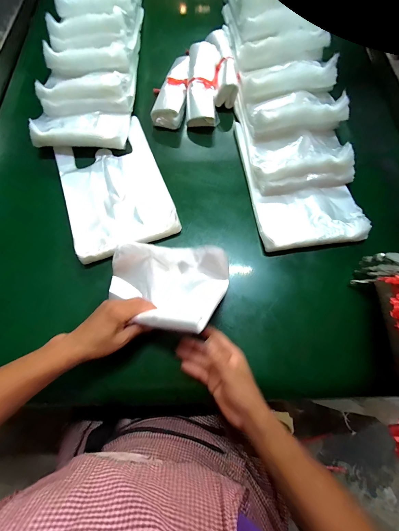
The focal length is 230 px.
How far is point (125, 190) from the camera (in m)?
0.462
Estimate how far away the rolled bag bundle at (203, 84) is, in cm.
53.3
